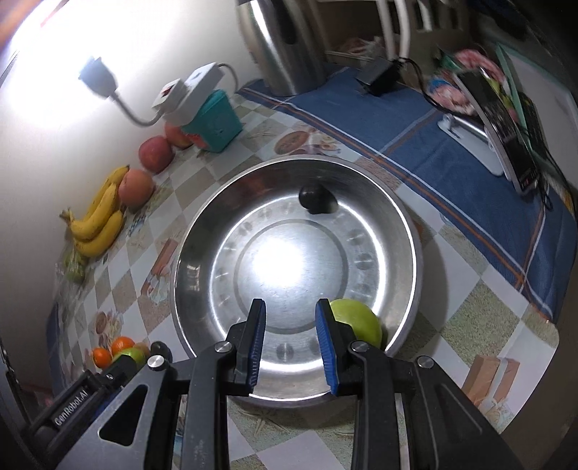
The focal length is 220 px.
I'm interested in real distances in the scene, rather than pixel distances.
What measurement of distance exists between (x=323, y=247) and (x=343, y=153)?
0.12 m

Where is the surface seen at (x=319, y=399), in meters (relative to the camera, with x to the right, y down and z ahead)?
(0.022, 0.103, 0.125)

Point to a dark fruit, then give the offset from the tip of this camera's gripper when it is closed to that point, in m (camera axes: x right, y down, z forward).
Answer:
(316, 199), offset (0.027, -0.085, 0.082)

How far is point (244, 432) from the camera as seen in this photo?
15.5 cm

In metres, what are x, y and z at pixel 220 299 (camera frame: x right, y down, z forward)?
(-0.070, 0.053, 0.219)

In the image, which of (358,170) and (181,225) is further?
(181,225)

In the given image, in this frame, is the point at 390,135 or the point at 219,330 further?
the point at 390,135

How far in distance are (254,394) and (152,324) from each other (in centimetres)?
17.9

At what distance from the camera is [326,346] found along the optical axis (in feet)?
0.28

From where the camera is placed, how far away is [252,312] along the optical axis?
10.4 centimetres

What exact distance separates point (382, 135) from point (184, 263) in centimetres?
28.4

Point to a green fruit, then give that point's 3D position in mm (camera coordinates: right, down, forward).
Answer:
[358, 322], at (47, 49, 137)

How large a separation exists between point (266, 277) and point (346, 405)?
0.14 m

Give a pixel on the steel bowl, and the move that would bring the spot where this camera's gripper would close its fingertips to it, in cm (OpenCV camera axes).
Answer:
[188, 253], offset (-11.0, -3.1, 9.5)

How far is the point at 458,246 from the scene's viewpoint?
162mm

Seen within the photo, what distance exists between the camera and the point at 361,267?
0.617 ft

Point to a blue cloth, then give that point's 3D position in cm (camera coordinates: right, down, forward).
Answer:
(452, 152), at (20.5, -12.0, 20.1)

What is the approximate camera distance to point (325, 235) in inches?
8.34

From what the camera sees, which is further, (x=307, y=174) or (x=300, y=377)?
(x=307, y=174)

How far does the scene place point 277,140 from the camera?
0.29 m

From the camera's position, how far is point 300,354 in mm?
174
